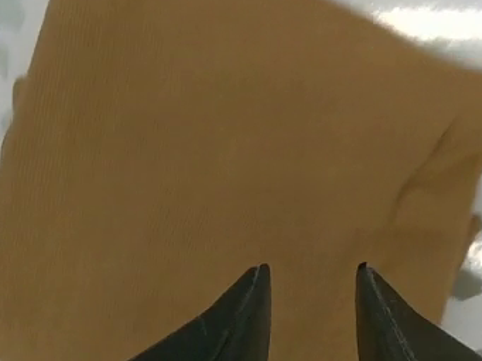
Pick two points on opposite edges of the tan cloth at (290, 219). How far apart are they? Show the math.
True size ≈ 19.9 cm
Edges: (12, 128), (454, 273)
Size in pixels = sqrt((454 - 12)^2 + (273 - 128)^2) = 465 px
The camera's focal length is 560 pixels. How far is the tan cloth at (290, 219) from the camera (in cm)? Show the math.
Distance = focal length * true size / size in pixels = 560 * 19.9 / 465 = 24.0 cm
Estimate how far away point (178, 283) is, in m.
0.248
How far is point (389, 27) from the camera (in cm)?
22.3
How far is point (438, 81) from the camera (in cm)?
22.0
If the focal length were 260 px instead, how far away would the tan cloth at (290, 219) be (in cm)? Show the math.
Distance = focal length * true size / size in pixels = 260 * 19.9 / 465 = 11.1 cm
